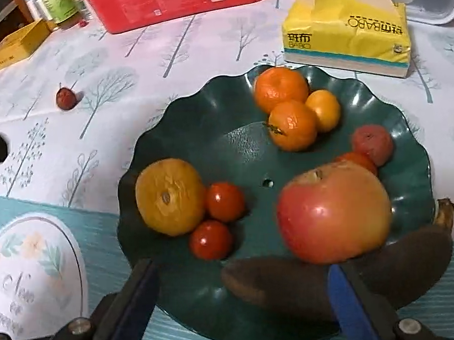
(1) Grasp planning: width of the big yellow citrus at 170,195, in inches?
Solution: 2 inches
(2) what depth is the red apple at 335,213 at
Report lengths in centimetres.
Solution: 15 centimetres
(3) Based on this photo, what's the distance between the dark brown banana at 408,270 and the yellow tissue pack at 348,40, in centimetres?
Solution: 23 centimetres
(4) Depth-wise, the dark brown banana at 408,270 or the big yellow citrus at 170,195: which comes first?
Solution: the dark brown banana
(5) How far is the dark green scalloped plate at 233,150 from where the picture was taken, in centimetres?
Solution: 26 centimetres
